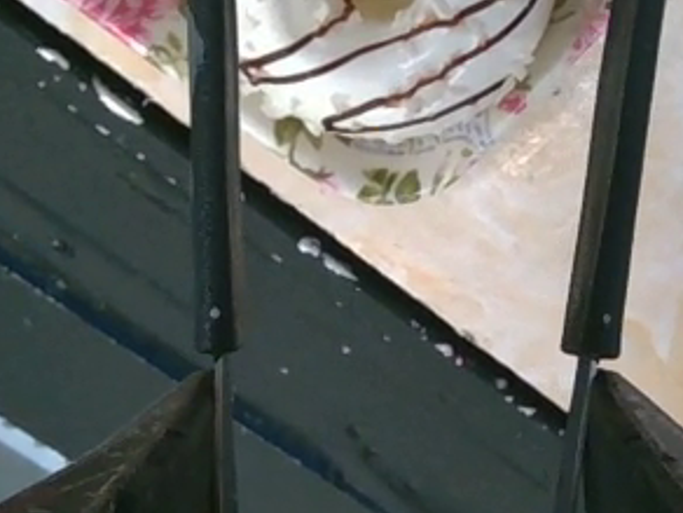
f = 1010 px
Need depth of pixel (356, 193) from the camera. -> Looks like 229 millimeters.
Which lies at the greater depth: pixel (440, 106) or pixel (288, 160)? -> Farther: pixel (288, 160)
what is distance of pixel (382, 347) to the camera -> Close to 274 millimeters.
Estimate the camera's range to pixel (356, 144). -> Somewhere near 233 millimeters.
